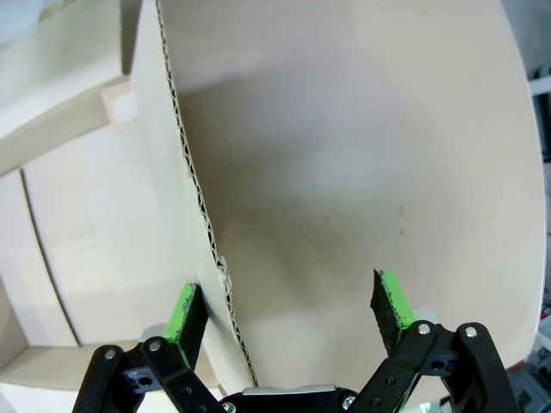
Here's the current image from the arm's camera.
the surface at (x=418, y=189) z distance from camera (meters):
0.31
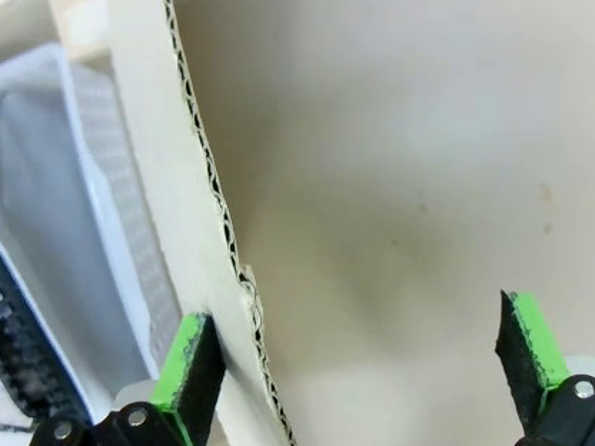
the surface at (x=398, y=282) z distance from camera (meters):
0.32
